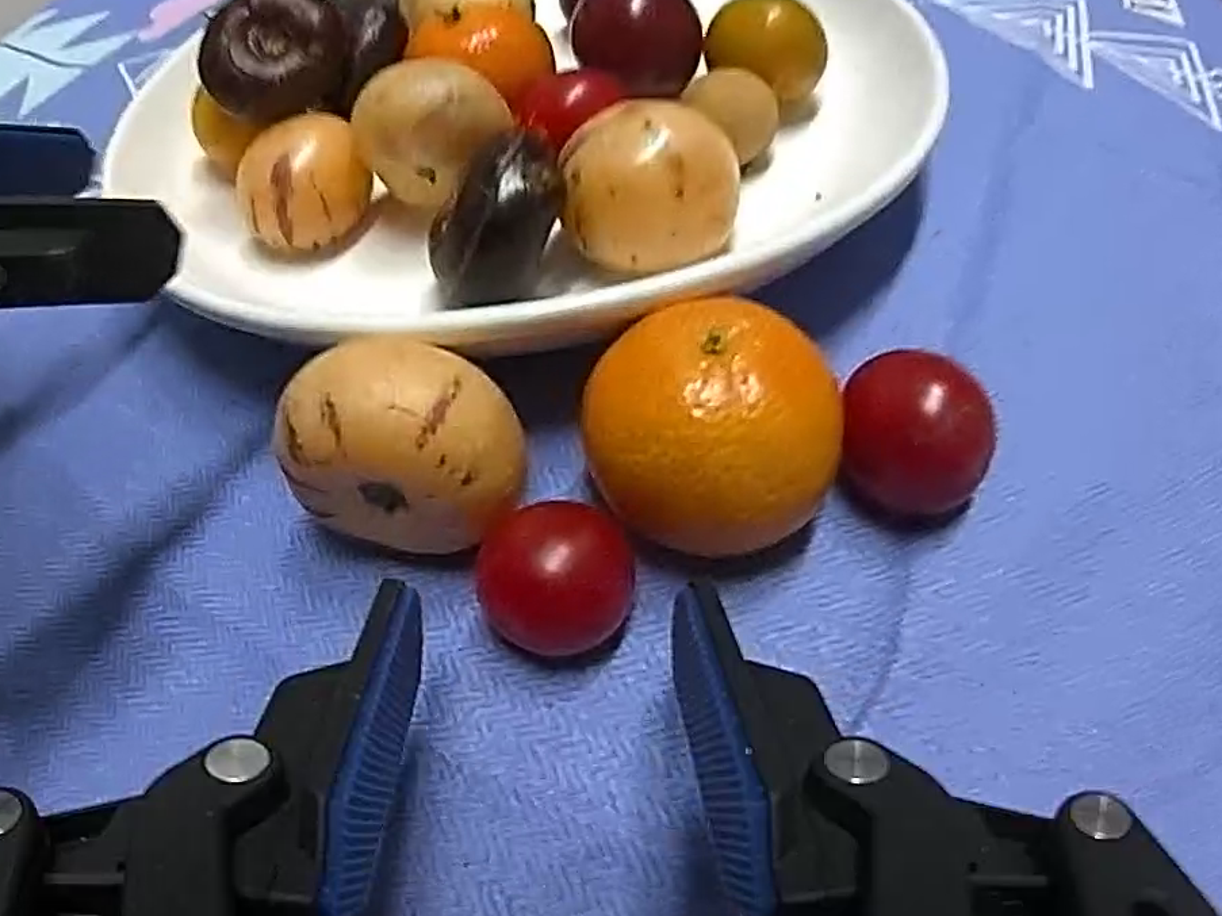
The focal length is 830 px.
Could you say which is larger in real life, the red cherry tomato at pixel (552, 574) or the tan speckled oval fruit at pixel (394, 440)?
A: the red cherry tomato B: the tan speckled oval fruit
B: the tan speckled oval fruit
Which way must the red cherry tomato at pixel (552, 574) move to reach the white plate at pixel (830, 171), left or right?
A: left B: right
B: right
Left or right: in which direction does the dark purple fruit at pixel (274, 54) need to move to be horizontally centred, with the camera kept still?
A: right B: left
A: right
